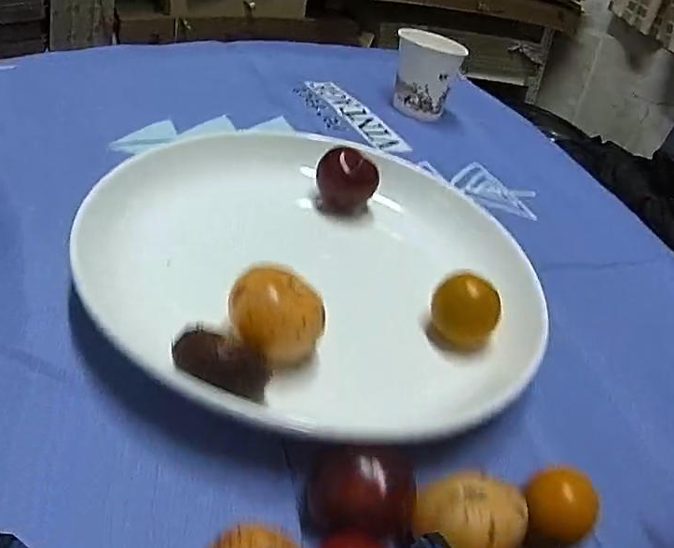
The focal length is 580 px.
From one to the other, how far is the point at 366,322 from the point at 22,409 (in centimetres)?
17.9

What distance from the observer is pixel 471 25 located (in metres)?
1.525

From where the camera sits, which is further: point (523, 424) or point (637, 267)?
point (637, 267)

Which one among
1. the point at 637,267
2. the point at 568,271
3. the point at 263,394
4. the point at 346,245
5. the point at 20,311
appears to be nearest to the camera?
the point at 263,394

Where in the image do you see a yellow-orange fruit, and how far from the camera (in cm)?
[464, 311], 28.7 cm

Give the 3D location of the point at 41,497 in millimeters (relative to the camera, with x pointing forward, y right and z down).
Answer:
(191, -115, 86)

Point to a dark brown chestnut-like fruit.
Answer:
(220, 360)

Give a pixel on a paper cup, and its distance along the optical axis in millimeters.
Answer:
(430, 73), 557 millimeters

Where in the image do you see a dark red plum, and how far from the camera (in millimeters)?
(348, 180), 371 millimeters

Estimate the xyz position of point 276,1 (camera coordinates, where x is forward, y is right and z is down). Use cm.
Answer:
(137.2, -12.3, -71.4)

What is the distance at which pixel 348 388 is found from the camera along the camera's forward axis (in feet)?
0.866

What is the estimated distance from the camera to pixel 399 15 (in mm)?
1439

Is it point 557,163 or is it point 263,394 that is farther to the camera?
point 557,163

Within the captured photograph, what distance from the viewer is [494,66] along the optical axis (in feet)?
5.295

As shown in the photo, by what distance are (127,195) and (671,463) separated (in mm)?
355

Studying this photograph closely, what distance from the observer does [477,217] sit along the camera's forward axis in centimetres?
37.4

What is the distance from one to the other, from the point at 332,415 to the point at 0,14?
4.474ft

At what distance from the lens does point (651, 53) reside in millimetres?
1444

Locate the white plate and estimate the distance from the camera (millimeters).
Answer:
(127, 220), 311 millimeters

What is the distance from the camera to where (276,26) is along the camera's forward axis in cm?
140.5

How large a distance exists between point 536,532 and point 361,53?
0.679 meters

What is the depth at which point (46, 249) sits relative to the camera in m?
0.309

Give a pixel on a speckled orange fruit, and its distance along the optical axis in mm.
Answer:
[276,314], 243 mm
